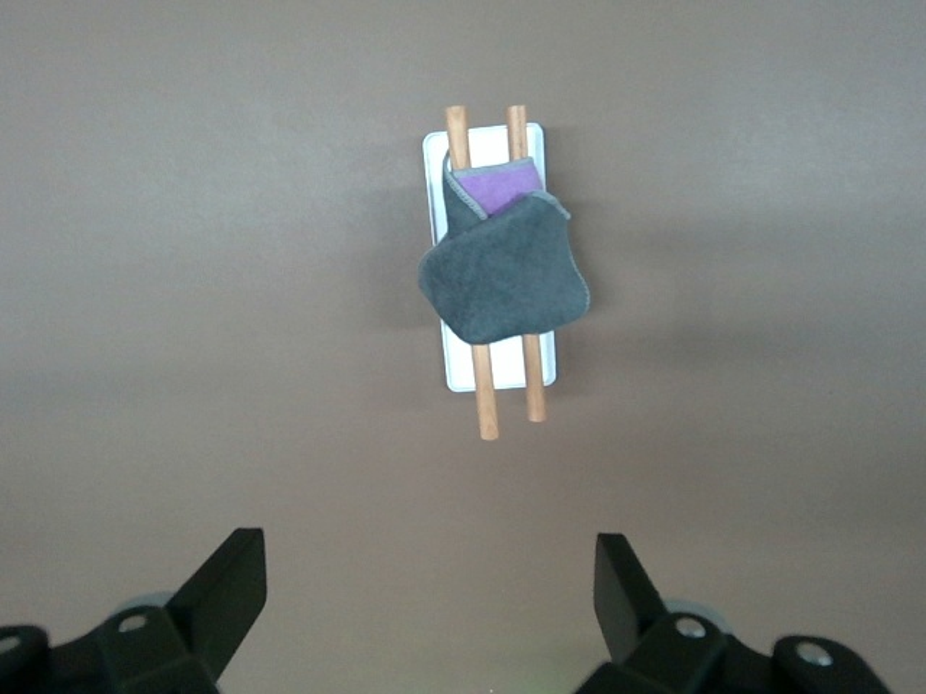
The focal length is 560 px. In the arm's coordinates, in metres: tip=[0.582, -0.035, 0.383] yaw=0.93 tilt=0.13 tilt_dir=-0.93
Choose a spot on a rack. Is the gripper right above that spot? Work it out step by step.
Rack: pixel (486, 396)
Where the gripper would land: (472, 331)
Gap right in the image ≈ 0.015 m
Gap up in the image ≈ -0.028 m
Image right, in the arm's axes = (cos(yaw), sin(yaw)) = (cos(0.93), sin(0.93)) = (0.598, 0.802)
Image up, in the arm's axes = (-sin(yaw), cos(yaw)) = (-0.802, 0.598)
Move = gap right × image right + gap up × image up = 0.015 × (0.598, 0.802) + (-0.028) × (-0.802, 0.598) = (0.031, -0.005) m
Target = tip + move = (0.582, -0.035) + (0.031, -0.005) = (0.613, -0.040) m
Distance to move = √(0.031² + (-0.005)²) = 0.031 m
Lined up (within 0.02 m)? 0.031 ≥ 0.02, so no
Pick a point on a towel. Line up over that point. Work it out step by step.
Towel: pixel (505, 275)
Where the gripper would land: (472, 331)
Gap right in the image ≈ 0.029 m
Gap up in the image ≈ 0.064 m
Image right, in the arm's axes = (cos(yaw), sin(yaw)) = (cos(0.93), sin(0.93)) = (0.598, 0.802)
Image up, in the arm's axes = (-sin(yaw), cos(yaw)) = (-0.802, 0.598)
Move = gap right × image right + gap up × image up = 0.029 × (0.598, 0.802) + 0.064 × (-0.802, 0.598) = (-0.034, 0.062) m
Target = tip + move = (0.582, -0.035) + (-0.034, 0.062) = (0.548, 0.027) m
Distance to move = √((-0.034)² + 0.062²) = 0.071 m
Lined up already (within 0.02 m)? 0.071 ≥ 0.02, so no
